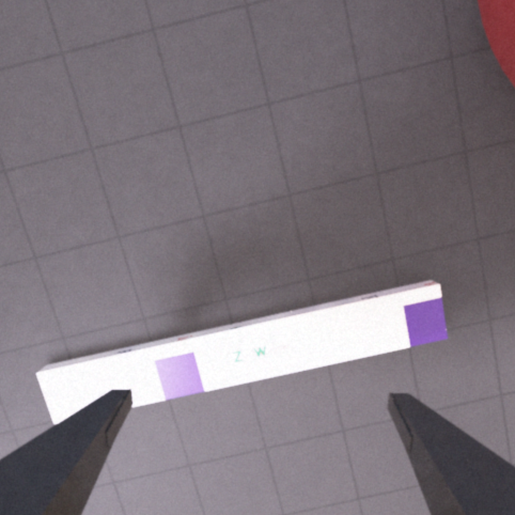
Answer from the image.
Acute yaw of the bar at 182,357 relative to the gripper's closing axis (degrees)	13
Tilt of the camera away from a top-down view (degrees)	9
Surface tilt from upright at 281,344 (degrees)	90
